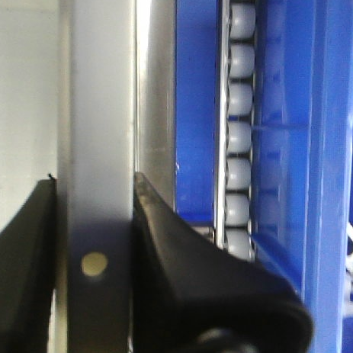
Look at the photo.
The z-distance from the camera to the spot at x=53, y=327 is 96 mm.
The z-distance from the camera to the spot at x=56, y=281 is 95 mm.
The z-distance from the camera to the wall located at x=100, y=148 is 95 mm.
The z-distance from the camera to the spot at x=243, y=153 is 339 mm.
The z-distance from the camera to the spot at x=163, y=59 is 258 mm.
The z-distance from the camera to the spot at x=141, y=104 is 256 mm.
